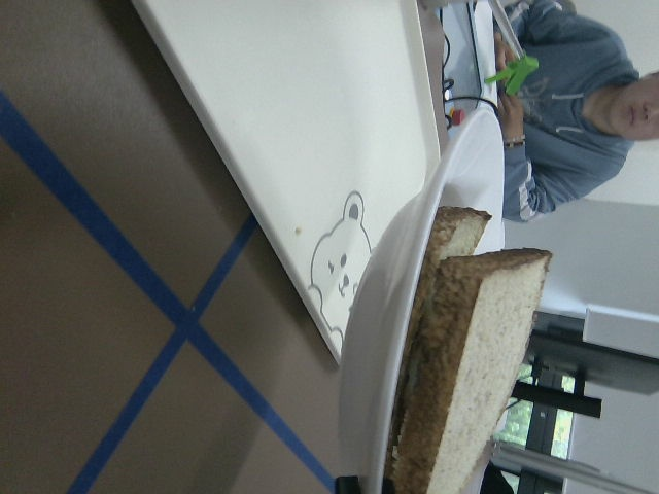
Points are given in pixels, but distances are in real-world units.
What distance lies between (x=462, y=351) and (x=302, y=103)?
19.5cm

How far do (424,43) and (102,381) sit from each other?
1.332ft

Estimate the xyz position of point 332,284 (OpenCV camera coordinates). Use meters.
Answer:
(0.001, 0.025, 0.347)

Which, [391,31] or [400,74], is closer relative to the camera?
[391,31]

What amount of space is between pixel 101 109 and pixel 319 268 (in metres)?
0.18

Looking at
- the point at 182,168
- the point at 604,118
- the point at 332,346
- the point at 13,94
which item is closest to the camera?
the point at 13,94

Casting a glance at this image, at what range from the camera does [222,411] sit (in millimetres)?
261

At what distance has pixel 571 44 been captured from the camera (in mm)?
1323

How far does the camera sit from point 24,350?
0.539ft

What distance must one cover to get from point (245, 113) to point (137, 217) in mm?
83

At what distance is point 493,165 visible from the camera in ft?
0.83

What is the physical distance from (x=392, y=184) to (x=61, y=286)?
0.30 m

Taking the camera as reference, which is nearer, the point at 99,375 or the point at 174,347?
the point at 99,375

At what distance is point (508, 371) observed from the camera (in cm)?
19.2

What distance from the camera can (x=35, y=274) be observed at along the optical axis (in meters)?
0.17

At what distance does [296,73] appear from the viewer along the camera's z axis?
0.920ft

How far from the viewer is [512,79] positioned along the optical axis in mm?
1073

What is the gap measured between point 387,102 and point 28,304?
1.016 feet

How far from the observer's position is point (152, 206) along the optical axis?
20.4cm

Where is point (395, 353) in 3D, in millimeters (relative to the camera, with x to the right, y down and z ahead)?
(20, 31, 142)

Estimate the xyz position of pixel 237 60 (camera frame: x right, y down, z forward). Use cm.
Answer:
(-4.6, -9.4, 23.7)

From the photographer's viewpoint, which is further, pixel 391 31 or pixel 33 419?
pixel 391 31

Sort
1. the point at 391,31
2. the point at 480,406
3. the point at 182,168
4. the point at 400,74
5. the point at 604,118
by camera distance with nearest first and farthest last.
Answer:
1. the point at 480,406
2. the point at 182,168
3. the point at 391,31
4. the point at 400,74
5. the point at 604,118
